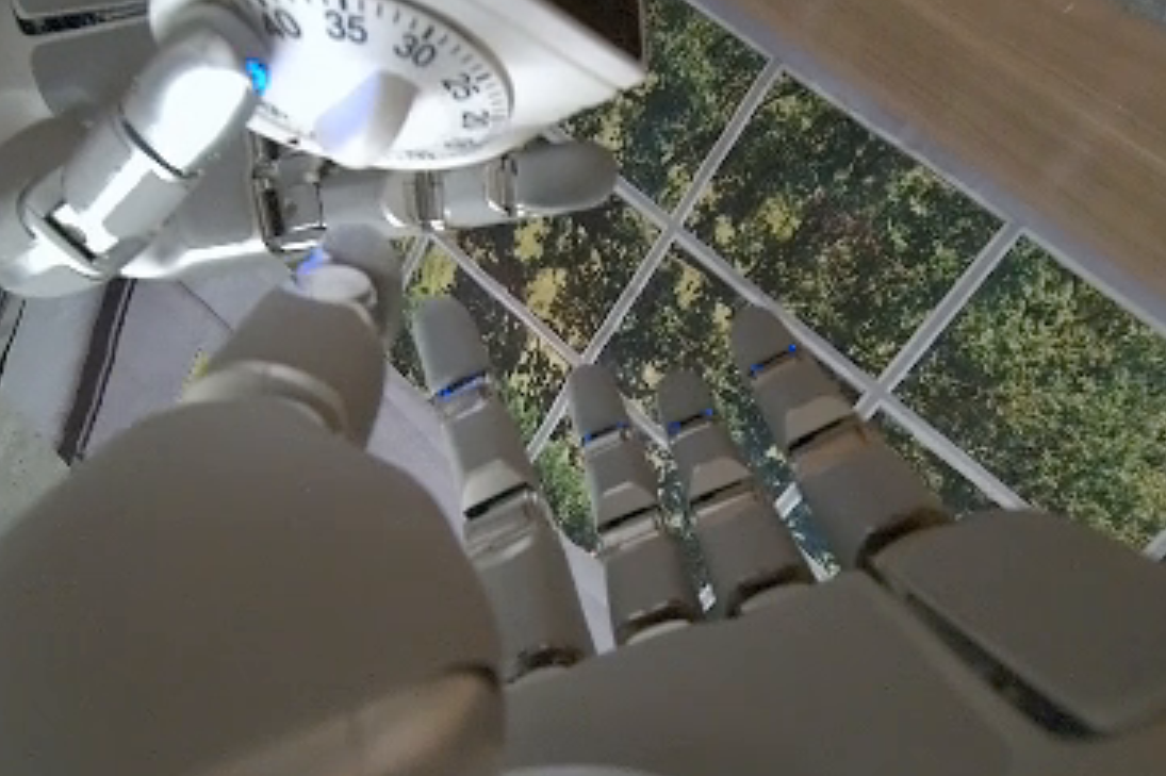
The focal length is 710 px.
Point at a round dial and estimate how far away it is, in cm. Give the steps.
Location: (388, 94)
Endpoints: (263, 73), (503, 73)
Apparent size = 503 - 263 = 240 px
Actual size ≈ 4.6 cm
Distance = focal length × actual size / apparent size = 710 × 4.6 / 240 = 13.6 cm
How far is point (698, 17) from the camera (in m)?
0.55
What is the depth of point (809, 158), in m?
0.53
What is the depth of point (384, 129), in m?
0.14
